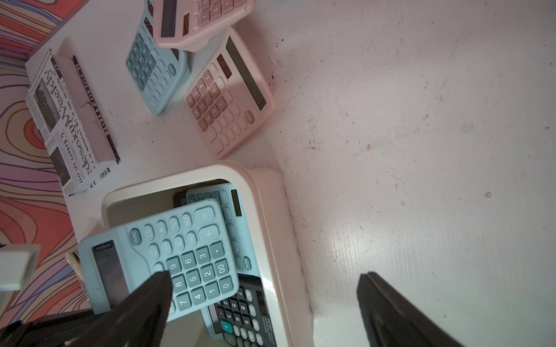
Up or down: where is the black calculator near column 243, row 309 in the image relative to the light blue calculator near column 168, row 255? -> down
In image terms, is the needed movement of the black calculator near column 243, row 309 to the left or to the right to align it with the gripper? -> right
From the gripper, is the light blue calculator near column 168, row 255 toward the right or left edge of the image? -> left
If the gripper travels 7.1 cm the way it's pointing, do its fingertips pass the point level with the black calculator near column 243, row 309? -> no
